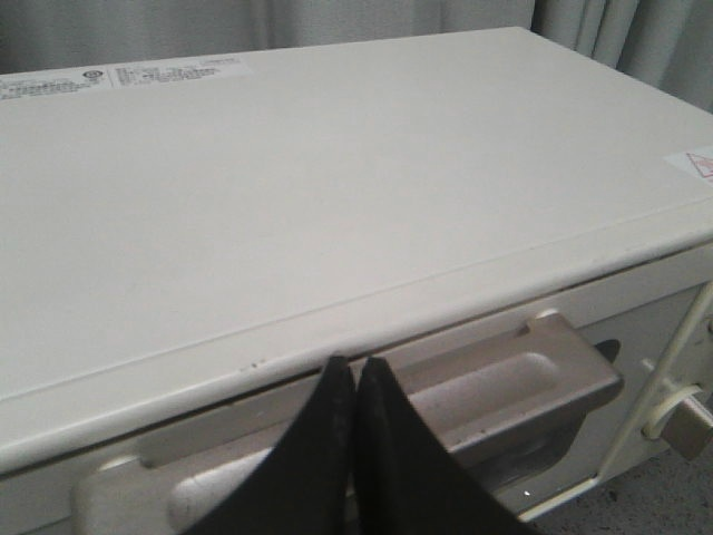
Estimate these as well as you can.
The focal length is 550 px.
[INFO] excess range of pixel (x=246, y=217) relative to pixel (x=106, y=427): 6.1 cm
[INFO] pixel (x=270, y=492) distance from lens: 6.8 cm
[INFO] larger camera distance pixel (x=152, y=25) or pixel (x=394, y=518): Pixel (x=152, y=25)
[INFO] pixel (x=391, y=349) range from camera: 13.2 cm
